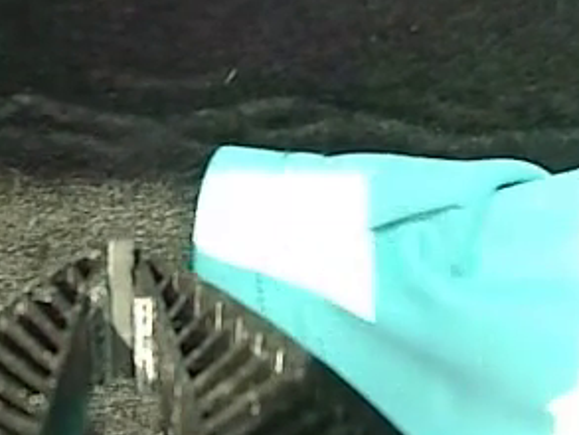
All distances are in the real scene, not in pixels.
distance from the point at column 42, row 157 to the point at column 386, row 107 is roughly six centimetres
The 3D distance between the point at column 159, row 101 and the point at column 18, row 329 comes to five centimetres.
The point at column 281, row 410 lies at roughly ten centimetres from the camera.
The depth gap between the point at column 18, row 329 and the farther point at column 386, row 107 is four centimetres.
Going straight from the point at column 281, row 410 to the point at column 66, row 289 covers four centimetres.
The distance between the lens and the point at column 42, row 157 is fifteen centimetres.
